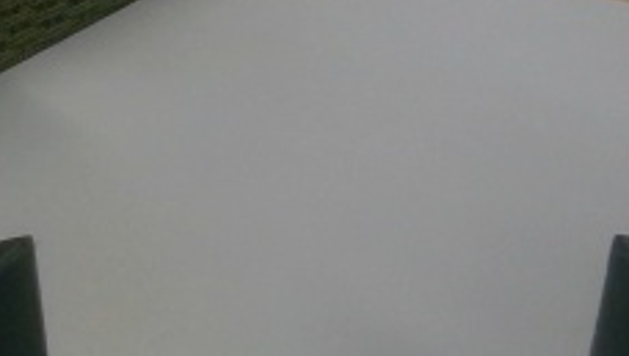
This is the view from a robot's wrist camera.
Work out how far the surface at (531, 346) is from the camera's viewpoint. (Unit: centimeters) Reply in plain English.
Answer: It's about 21.9 centimetres away.
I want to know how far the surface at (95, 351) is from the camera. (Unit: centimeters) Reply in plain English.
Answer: Close to 23.6 centimetres.
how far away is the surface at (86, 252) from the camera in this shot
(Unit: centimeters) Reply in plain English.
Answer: Somewhere near 27.9 centimetres.
